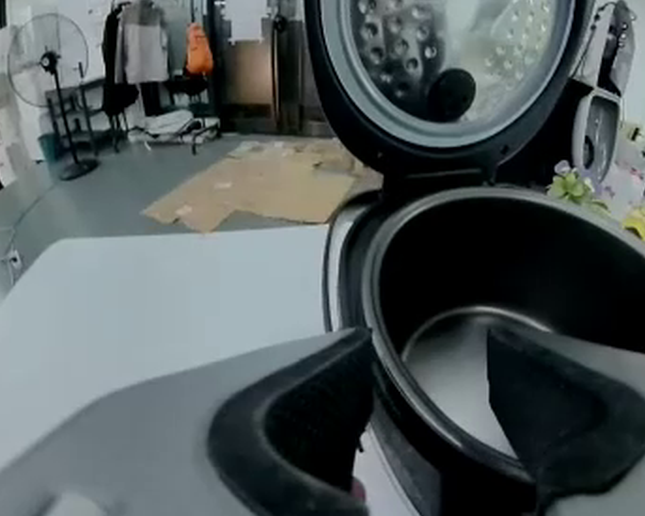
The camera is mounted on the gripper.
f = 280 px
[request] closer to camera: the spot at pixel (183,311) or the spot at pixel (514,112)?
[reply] The spot at pixel (514,112)
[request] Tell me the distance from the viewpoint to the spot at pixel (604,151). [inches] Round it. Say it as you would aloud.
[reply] Thirty-one inches
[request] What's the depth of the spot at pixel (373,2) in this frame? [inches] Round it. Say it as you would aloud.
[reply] Five inches
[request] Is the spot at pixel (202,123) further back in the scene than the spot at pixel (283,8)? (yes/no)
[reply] Yes
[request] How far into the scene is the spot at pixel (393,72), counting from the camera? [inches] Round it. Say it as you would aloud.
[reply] Seven inches
